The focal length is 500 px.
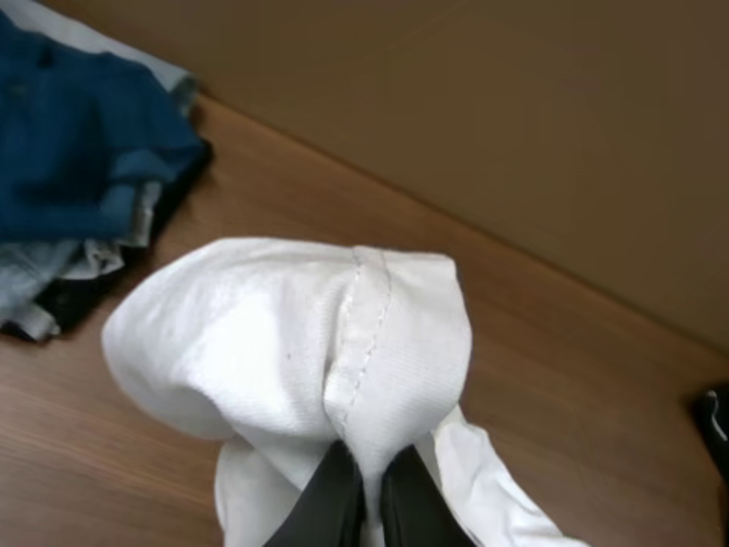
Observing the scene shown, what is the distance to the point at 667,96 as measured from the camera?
395 mm

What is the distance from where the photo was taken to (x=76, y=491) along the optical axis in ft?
1.159

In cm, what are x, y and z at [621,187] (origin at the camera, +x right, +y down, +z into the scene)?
(26.2, -8.7, 49.2)

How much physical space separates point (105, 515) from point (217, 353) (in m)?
0.333

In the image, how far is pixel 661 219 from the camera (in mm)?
512

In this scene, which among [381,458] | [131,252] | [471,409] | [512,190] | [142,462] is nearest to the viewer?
[381,458]

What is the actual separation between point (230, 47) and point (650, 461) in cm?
63.9

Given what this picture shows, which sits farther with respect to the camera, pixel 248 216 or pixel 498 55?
pixel 248 216

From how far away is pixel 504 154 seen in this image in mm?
501

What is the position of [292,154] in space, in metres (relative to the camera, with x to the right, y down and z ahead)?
(-0.081, -0.134, 0.557)

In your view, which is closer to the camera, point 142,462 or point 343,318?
point 343,318

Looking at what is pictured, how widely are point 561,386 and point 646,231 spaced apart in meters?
0.197

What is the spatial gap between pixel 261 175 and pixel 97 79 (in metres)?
0.174

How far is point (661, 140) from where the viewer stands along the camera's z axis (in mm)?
432

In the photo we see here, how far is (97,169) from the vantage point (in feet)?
1.272

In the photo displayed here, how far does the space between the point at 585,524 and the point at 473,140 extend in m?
0.404

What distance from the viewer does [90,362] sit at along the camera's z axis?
392 mm

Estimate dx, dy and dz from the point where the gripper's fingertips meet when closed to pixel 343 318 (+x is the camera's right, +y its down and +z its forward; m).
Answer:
(-0.006, -0.025, 0.002)

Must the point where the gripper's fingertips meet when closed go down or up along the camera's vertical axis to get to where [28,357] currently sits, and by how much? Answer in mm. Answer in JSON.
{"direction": "down", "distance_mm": 30}

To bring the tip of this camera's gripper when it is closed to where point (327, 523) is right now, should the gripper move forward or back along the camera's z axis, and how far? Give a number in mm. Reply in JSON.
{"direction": "back", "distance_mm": 35}

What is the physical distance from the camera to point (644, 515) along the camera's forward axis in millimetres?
517

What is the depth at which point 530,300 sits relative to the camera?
59.2cm

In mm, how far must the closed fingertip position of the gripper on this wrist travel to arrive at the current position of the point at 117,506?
346

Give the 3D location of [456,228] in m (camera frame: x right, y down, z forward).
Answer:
(0.112, -0.054, 0.599)

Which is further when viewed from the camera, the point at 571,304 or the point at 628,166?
the point at 571,304

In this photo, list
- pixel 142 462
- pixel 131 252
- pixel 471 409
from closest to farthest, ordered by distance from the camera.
pixel 142 462
pixel 131 252
pixel 471 409

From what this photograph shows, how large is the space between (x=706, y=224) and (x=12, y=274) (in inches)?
24.66
